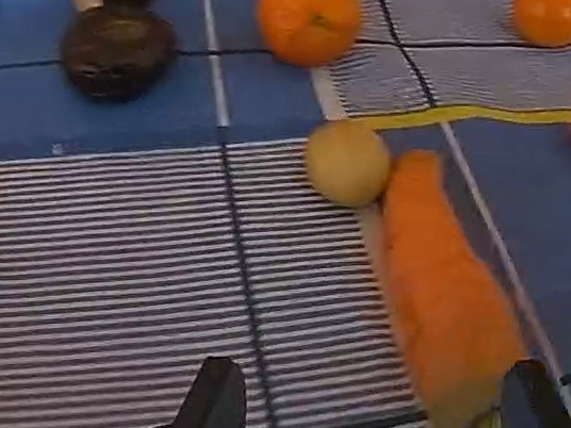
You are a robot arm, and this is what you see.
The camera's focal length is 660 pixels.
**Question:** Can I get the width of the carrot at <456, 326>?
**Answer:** 2.8 centimeters

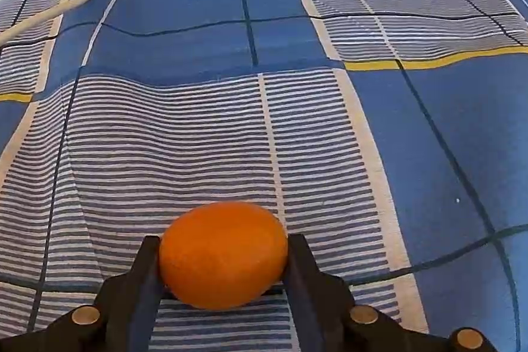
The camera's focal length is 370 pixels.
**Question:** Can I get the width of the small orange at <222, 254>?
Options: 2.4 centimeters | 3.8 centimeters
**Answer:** 3.8 centimeters

